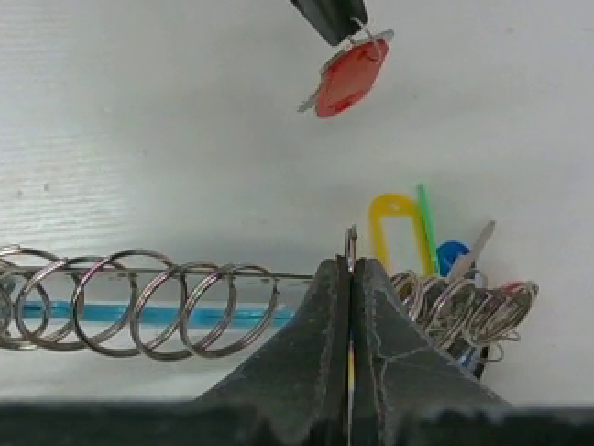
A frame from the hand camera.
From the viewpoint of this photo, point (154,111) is 0.301 meters away.
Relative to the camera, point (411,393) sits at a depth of 0.080 meters.
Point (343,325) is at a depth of 0.107 meters.
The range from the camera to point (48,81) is 0.299 meters.
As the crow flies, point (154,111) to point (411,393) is 0.241 meters.
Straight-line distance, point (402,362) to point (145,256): 0.206 meters.
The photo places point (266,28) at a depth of 0.317 meters.
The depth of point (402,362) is 0.091 meters.
